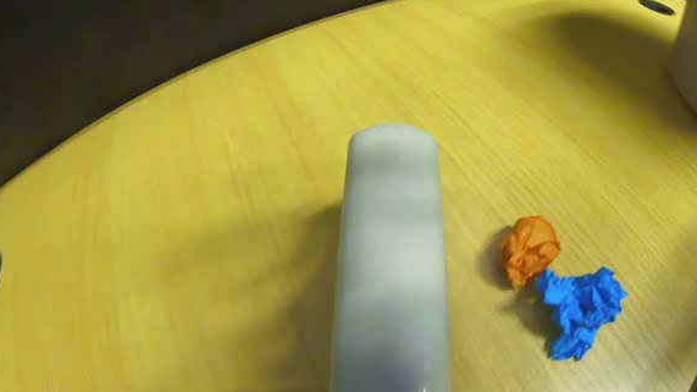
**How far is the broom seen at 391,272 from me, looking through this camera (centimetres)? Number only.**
11.9

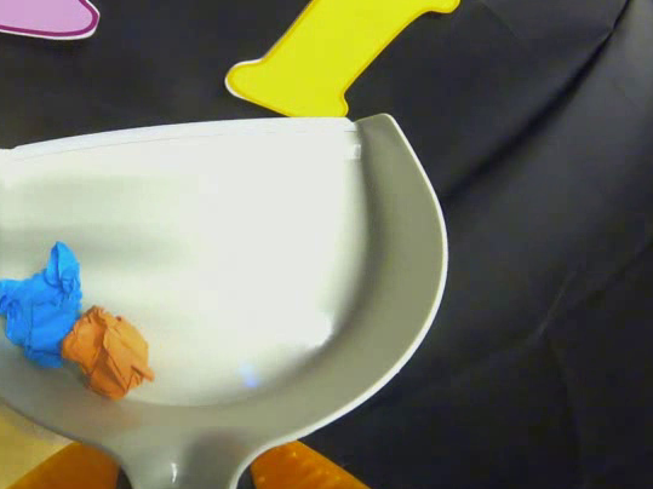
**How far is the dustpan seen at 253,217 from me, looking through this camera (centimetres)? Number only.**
16.2

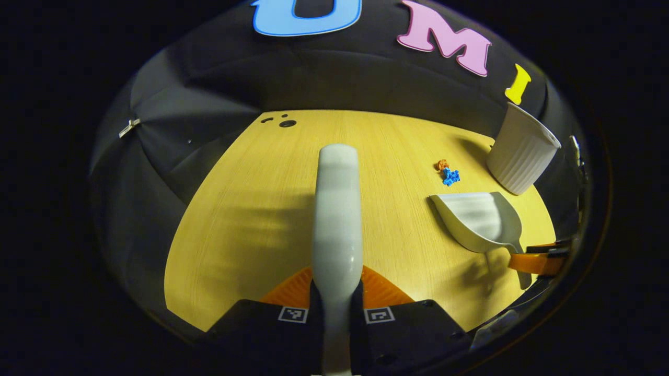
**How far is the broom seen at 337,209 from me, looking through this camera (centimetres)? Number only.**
12.1

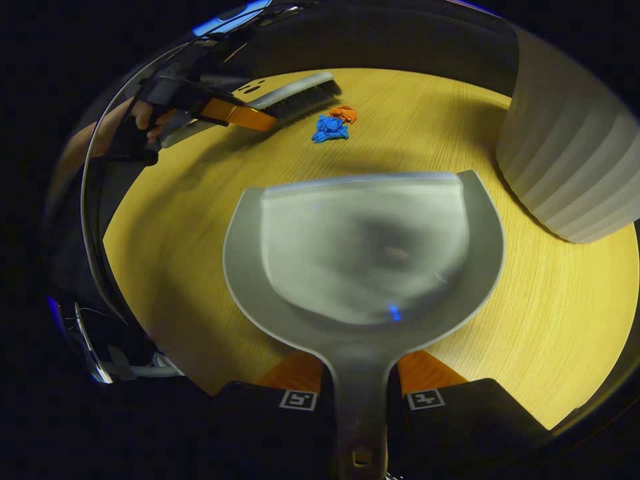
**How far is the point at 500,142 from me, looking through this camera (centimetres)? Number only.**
13.8

